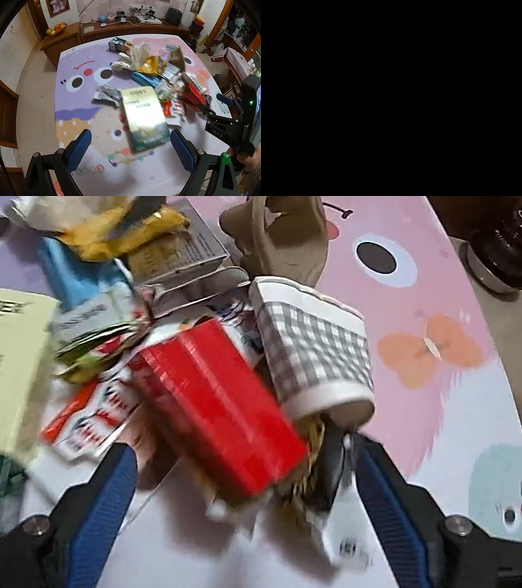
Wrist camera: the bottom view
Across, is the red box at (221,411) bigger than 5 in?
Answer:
no
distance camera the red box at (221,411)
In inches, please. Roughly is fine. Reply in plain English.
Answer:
Depth: 6 in.
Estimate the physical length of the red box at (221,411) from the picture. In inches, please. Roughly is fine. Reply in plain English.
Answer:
3 in or so.
